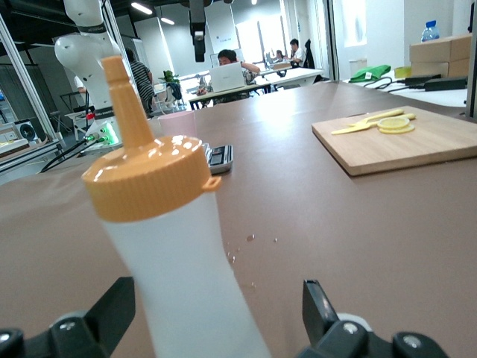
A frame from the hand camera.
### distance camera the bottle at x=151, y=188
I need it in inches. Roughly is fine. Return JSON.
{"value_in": 4}

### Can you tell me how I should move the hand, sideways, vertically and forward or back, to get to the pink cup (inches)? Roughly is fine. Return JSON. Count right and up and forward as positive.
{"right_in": -4, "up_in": 5, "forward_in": 16}

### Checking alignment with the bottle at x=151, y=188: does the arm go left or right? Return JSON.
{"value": "left"}

